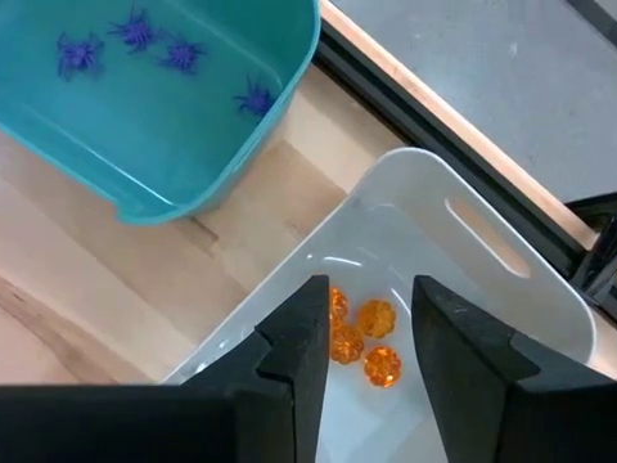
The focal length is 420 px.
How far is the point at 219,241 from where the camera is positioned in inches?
10.36

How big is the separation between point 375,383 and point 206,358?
10.0cm

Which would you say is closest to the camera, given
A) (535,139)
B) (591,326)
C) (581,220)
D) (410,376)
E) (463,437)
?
(463,437)

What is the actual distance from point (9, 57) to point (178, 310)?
0.186 metres

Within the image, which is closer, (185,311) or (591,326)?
(591,326)

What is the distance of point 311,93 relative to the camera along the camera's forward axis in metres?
0.276

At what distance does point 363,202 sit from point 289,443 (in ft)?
0.640

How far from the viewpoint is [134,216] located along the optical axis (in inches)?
7.36

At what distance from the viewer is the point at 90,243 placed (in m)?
0.259

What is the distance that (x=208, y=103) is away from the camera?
268mm

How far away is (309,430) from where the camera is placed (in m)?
0.072

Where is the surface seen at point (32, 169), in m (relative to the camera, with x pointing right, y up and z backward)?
(-0.166, 0.038, -0.262)

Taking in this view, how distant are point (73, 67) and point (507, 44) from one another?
1.285 meters

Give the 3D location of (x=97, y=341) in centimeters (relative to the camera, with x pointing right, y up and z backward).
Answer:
(-12.3, -6.4, -25.3)

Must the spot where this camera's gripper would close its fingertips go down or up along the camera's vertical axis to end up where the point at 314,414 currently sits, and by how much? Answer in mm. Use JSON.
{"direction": "down", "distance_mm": 17}

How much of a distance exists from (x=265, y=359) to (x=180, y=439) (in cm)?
2.8

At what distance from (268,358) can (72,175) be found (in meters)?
0.190

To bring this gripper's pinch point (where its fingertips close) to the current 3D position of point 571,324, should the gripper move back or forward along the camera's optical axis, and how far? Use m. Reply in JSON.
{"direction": "forward", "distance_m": 0.084}

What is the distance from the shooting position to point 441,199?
21.1 centimetres

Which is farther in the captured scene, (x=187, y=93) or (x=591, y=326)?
(x=187, y=93)

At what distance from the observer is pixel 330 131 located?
27.4 cm

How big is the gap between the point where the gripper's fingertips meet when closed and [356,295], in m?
0.153

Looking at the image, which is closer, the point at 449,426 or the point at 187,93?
the point at 449,426

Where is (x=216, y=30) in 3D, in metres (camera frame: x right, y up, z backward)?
(-0.059, 0.130, -0.271)

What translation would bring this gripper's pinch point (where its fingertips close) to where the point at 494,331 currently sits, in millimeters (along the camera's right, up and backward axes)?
(15, 0, 35)

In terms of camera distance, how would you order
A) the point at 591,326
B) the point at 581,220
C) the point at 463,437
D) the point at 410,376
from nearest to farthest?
the point at 463,437 < the point at 591,326 < the point at 410,376 < the point at 581,220

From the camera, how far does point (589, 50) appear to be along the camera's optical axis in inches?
47.90
